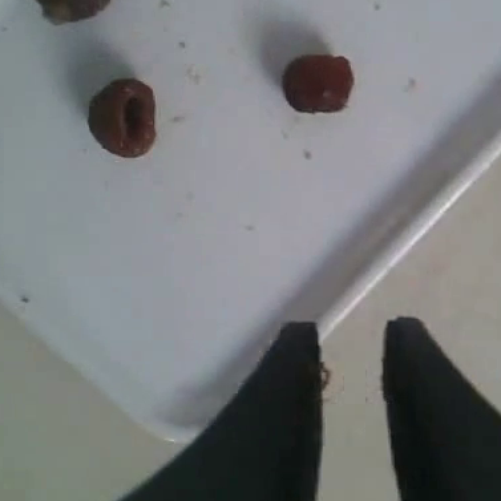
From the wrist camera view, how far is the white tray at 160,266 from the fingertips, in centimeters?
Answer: About 16.2 centimeters from the white tray at 160,266.
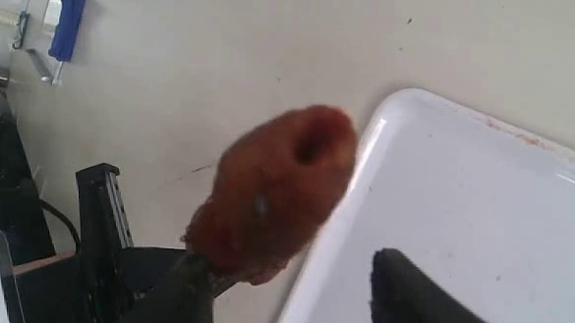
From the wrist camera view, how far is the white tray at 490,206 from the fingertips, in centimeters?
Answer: About 18.1 centimeters from the white tray at 490,206.
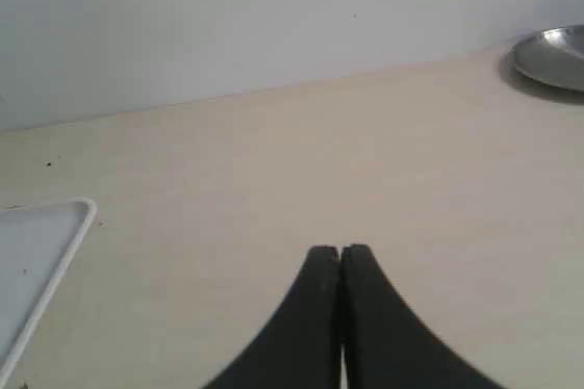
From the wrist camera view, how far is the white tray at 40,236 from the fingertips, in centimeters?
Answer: About 42.4 centimeters from the white tray at 40,236.
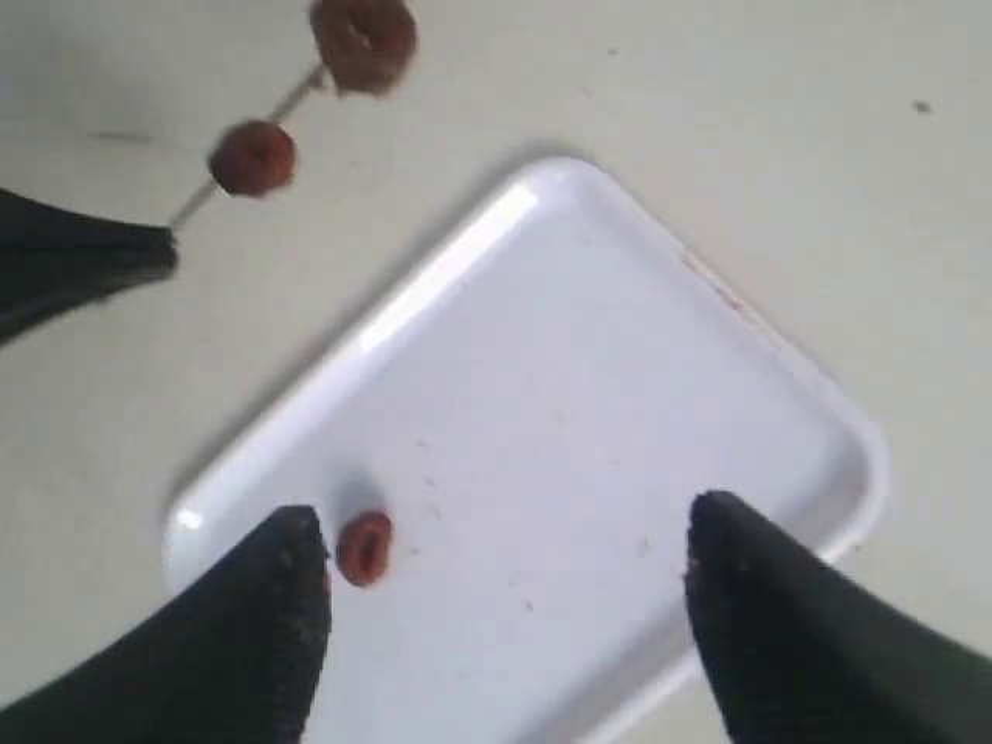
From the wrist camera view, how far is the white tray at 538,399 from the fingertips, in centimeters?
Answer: About 18.6 centimeters from the white tray at 538,399.
